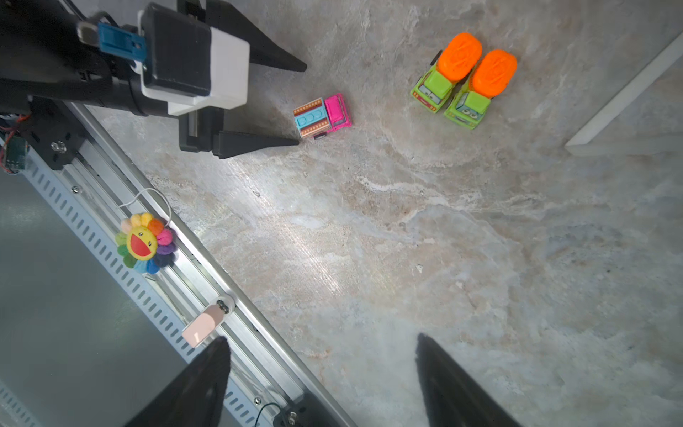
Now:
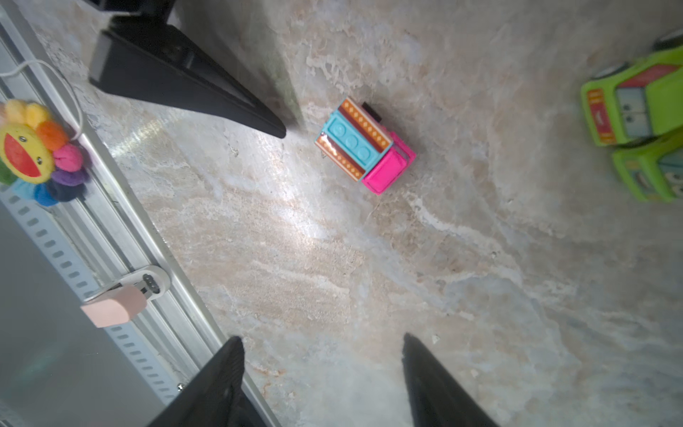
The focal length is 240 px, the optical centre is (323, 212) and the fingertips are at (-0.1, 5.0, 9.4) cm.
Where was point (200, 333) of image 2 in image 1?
[262, 342]
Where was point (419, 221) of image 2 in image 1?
[371, 190]
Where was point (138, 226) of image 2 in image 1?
[208, 268]
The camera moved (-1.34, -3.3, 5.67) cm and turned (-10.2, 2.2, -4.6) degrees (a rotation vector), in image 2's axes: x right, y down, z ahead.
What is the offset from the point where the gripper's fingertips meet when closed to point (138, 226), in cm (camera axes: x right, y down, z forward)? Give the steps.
Match in image 1: (208, 268)
Lens distortion: small, but non-square pixels can throw off triangulation
Estimated depth: about 24.4 cm
Right of the camera = (x - centre x) * depth / focal length = (138 - 323) * 24.4 / 240 = -18.8 cm
Down from the camera = (y - centre y) * depth / focal length = (226 - 212) * 24.4 / 240 = 1.4 cm
Offset = (right, down, depth) - fingertips = (-18.8, 1.4, 24.4) - (-0.1, 5.0, 9.4) = (-18.7, -3.6, 15.0) cm
Between the fingers? no
